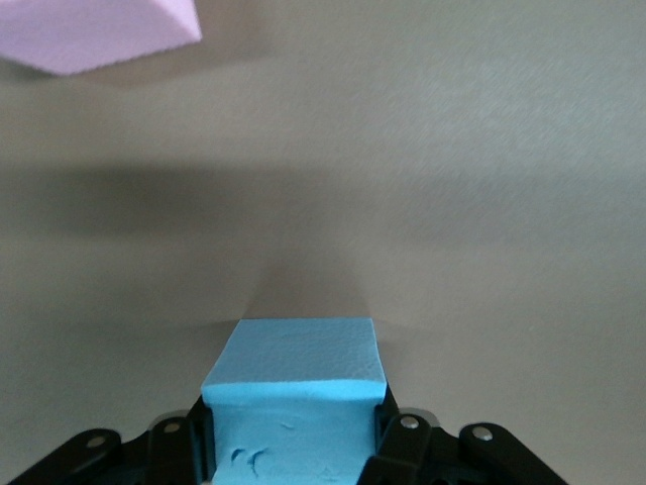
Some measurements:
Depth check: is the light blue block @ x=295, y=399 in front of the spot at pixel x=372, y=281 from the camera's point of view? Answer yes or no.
yes
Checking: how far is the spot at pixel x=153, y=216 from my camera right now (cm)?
16.8 cm
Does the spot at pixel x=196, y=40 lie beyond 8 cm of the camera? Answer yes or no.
yes
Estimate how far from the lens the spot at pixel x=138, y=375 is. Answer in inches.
7.2 in
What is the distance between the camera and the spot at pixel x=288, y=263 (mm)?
170 mm
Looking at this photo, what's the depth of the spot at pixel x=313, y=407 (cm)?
12.0 cm
